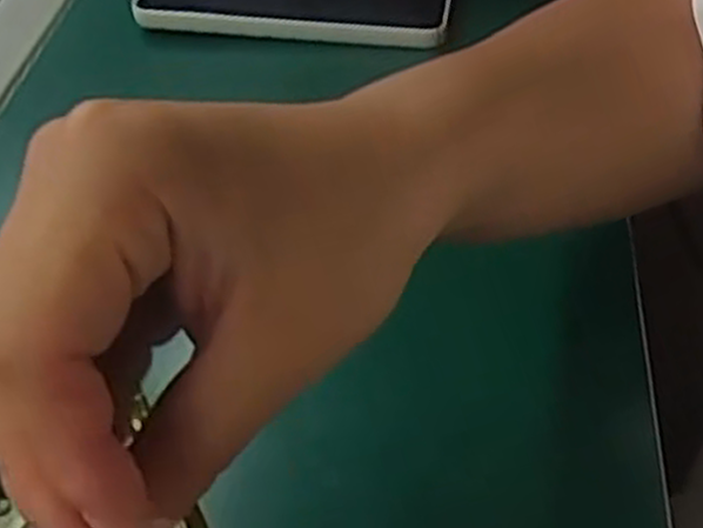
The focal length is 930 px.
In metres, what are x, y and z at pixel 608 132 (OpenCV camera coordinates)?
(0.079, -0.041, 0.284)

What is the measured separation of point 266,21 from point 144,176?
1.172 ft

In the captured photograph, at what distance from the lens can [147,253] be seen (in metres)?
0.171

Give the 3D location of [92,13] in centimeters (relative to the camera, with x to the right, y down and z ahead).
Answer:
(-14.1, -13.7, 55.5)

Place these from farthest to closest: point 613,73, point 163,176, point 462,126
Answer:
point 613,73, point 462,126, point 163,176

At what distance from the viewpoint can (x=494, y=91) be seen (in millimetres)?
242

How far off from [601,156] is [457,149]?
3.39 inches

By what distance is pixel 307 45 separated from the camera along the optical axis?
511mm

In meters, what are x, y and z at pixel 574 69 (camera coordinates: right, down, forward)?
(0.065, -0.056, 0.270)

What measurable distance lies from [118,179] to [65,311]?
24 millimetres

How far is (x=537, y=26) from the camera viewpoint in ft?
1.021

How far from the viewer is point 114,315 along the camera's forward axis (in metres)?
0.169

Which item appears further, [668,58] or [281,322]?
[668,58]

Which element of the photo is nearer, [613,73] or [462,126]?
[462,126]

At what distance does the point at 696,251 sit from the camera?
1.473 ft

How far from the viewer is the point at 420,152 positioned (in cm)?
21.1

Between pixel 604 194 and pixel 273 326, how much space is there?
0.158 meters

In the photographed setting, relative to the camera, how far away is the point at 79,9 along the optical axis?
1.827 feet

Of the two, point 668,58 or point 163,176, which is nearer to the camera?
point 163,176

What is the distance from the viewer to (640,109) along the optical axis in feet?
0.954

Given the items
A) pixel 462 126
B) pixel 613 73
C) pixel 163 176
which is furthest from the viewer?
pixel 613 73

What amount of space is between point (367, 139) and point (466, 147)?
1.09 inches
